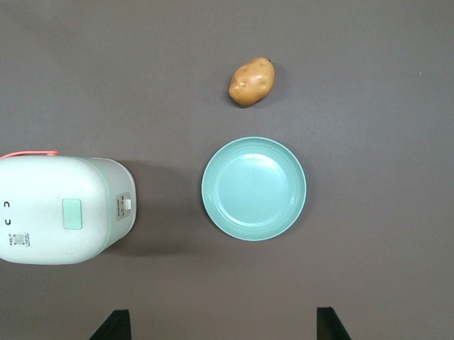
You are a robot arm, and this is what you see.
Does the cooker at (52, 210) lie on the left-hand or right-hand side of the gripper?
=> left
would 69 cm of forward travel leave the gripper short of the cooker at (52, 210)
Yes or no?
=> no
